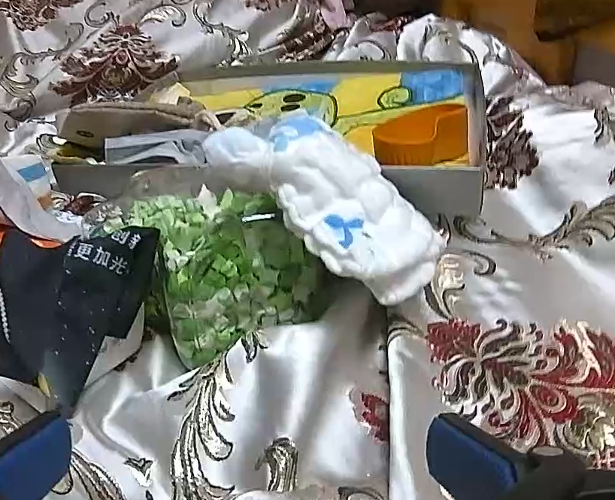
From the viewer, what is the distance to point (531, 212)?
39.9 cm

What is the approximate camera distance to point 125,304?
25.9cm

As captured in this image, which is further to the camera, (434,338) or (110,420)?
(434,338)

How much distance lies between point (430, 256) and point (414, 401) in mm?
75

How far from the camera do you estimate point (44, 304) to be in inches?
9.21

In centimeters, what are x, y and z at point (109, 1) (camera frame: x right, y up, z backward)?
(-28.7, 37.9, -74.1)

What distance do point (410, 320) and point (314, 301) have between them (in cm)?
5.5

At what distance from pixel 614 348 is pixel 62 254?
0.977 ft

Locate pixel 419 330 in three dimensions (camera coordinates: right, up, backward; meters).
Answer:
(0.061, -0.043, -0.298)

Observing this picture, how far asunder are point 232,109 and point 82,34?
0.300m

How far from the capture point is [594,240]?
34.4 centimetres

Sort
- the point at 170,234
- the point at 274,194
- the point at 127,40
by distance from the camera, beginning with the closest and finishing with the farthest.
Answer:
the point at 274,194, the point at 170,234, the point at 127,40

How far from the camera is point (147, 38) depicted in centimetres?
69.1

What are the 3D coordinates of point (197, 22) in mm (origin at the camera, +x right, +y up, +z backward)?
(-148, 323, -730)

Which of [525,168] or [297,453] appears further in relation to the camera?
[525,168]

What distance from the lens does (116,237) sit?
0.254 metres

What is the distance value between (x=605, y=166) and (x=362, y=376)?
236 mm

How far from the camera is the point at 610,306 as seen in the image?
306 millimetres

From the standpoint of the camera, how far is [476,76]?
51.5 centimetres

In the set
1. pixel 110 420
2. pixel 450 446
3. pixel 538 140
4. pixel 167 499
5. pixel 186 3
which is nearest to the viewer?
pixel 450 446

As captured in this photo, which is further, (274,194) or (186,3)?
(186,3)

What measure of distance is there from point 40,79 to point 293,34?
367mm

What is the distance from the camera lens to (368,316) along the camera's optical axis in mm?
302
